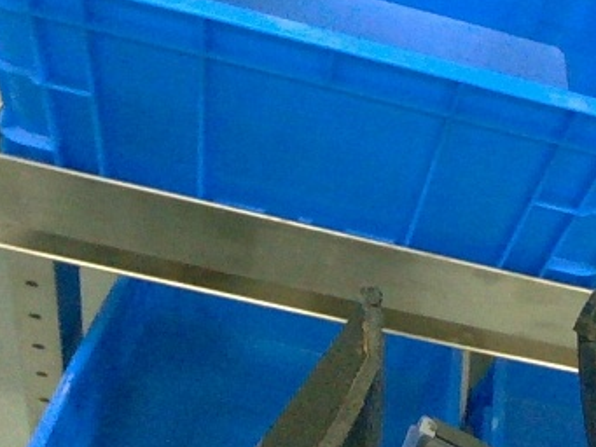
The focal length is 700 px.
In terms of distance from the camera, by what margin does the surface at x=528, y=224 exceed the surface at x=471, y=96? Give it in meters. Use a full sentence. Behind the surface at x=471, y=96, at a greater camera distance, sits the surface at x=528, y=224, by 0.065 meters.
Are the camera and the surface at x=121, y=419 separated by more than 0.5 meters? (Y/N) Y.
Need depth of the steel rack shelf at x=282, y=268 from the camera. Give it in meters. Use a full sentence. From the lens, the steel rack shelf at x=282, y=268 is about 0.482 meters away.
Need depth of the surface at x=46, y=222 from the camera. Give it in meters. Use a full sentence. The distance from the camera to the surface at x=46, y=222 is 0.500 meters.
